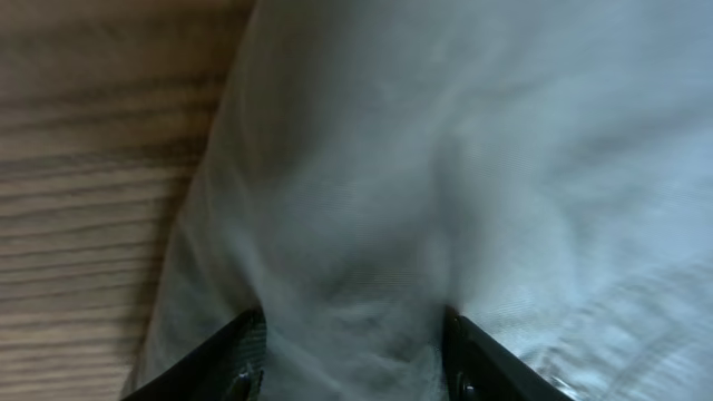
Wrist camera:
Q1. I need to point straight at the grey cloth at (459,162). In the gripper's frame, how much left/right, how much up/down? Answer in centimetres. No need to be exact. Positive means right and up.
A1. 3, 3

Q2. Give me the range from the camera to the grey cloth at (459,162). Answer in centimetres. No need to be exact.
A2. 11

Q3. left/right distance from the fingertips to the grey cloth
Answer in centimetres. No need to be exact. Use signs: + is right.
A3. 3

